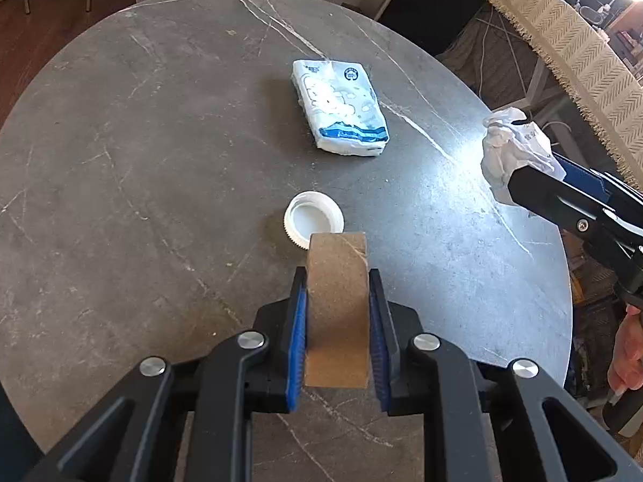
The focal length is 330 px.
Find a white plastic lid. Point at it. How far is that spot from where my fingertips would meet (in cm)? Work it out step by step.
Where the fingertips would meet: pixel (336, 280), depth ~ 13.1 cm
White plastic lid: pixel (311, 213), depth ~ 18.3 cm
Forward = object depth - fingertip depth = 18.3 - 13.1 = 5.2 cm
Right of the fingertips ~ -1.4 cm
Down from the fingertips ~ -2.4 cm
Total distance = sqrt(forward**2 + right**2 + down**2) = sqrt(5.2**2 + (-1.4)**2 + (-2.4)**2) = 5.9 cm
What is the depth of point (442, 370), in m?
0.066
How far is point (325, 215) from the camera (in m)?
0.186
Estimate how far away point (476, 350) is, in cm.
18.4
